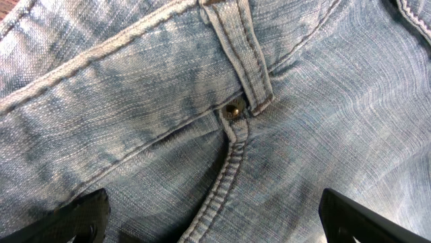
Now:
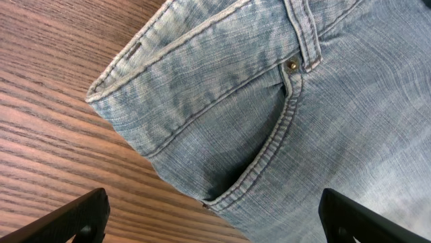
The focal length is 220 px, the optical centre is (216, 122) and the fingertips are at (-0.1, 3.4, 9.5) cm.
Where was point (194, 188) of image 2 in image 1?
out of view
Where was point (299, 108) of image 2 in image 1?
[248, 152]
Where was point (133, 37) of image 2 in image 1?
out of view
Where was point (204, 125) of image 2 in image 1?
[114, 185]
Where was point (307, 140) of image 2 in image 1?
[260, 189]
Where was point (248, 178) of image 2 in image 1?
out of view
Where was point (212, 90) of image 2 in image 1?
[110, 150]
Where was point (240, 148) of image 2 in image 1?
[172, 208]
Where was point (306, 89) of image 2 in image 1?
[254, 133]
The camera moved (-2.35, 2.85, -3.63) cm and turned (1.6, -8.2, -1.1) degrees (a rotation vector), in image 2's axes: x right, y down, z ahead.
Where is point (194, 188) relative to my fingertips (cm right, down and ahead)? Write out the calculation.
Same point in image 1: out of view, so can't triangulate
Depth by eye ≈ 14.0 cm
Right of the camera = (x − centre x) × depth ÷ focal length = (194 − 216) × 14.0 ÷ 220 = -1.4 cm
Down from the camera = (y − centre y) × depth ÷ focal length = (188 − 122) × 14.0 ÷ 220 = 4.2 cm
Offset = (right, down, depth) − fingertips = (-1.4, 4.2, 14.0) − (-0.1, 3.4, 9.5) = (-1.3, 0.8, 4.5) cm
Would the fingertips close on that exact spot? no
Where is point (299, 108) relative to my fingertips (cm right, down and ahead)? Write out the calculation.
Same point in image 1: (248, 152)
Lens distortion: small
With the camera's turn undone = (248, 152) rotated by (-1.6, 8.2, 1.1) degrees = (281, 160)
Disparity in y = 160 − 108 = 52 px
Pixels from centre = 160 − 122 = 38 px
Depth = (focal length × move down − pixels from centre × move ahead) ÷ disparity = (220 × 2.85 − 38 × (-3.63)) ÷ 52 = (627 − (-137.94)) ÷ 52 = 764.94 ÷ 52 = 14.7 cm
Right of the camera = (x − centre x) × depth ÷ focal length = (299 − 216) × 14.7 ÷ 220 = 5.5 cm
Down from the camera = (y − centre y) × depth ÷ focal length = (108 − 122) × 14.7 ÷ 220 = -0.9 cm
Offset = (right, down, depth) − fingertips = (5.5, -0.9, 14.7) − (-0.1, 3.4, 9.5) = (5.6, -4.3, 5.2) cm
Would the fingertips close on that exact spot? no
